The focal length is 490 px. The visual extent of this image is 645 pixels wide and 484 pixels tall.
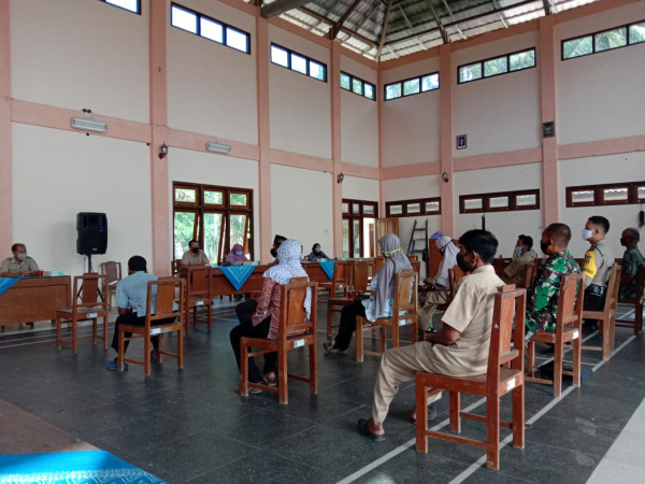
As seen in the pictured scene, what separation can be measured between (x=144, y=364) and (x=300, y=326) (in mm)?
1572

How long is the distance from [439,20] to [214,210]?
762cm

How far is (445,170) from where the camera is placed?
1286 centimetres

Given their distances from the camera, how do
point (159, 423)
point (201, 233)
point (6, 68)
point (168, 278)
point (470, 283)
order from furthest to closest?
point (201, 233), point (6, 68), point (168, 278), point (159, 423), point (470, 283)

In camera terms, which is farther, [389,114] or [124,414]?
[389,114]

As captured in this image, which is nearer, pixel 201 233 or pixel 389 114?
pixel 201 233

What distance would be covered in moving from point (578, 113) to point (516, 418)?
410 inches

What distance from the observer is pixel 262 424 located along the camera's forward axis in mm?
2941

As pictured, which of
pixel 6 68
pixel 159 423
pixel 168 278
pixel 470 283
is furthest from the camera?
pixel 6 68

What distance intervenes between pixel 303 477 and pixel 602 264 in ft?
12.8

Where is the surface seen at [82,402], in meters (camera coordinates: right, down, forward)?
(-1.66, 1.11, 3.42)

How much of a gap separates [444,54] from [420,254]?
5236mm

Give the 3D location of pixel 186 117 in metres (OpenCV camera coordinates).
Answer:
(-2.63, -2.40, 9.55)

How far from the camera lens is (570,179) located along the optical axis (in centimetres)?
1109

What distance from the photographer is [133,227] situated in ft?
28.5

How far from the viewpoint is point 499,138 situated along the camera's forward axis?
12.1 m

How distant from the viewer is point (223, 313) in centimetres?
791

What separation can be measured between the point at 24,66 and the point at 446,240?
6713 mm

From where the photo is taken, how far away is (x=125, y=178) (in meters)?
8.59

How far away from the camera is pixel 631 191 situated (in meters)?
10.4

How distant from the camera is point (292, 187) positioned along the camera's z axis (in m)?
11.7

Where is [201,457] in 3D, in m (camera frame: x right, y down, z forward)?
(-0.61, 1.08, 2.48)

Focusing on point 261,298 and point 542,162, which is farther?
point 542,162
